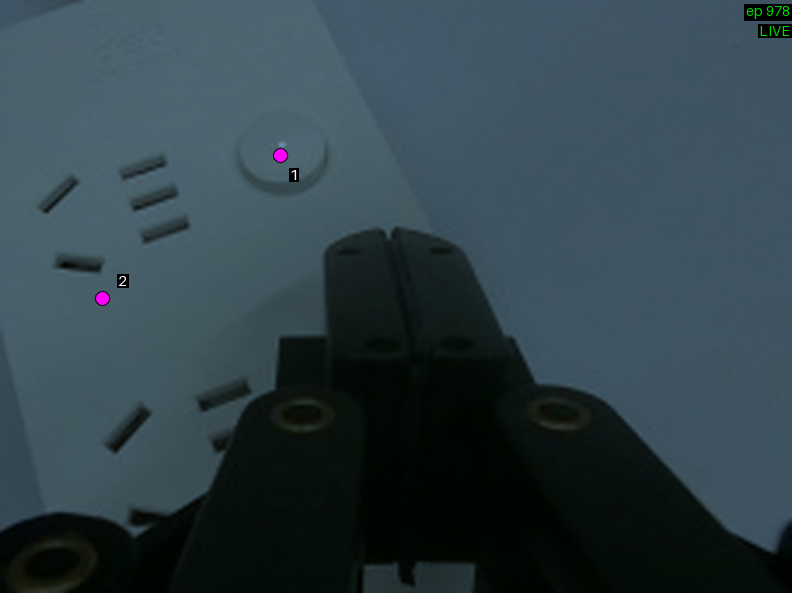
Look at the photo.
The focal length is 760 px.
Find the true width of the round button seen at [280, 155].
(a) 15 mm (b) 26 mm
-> (a) 15 mm
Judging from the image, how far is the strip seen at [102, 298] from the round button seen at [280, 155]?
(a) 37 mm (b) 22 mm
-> (a) 37 mm
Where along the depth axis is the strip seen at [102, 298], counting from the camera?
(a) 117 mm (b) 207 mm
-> (a) 117 mm
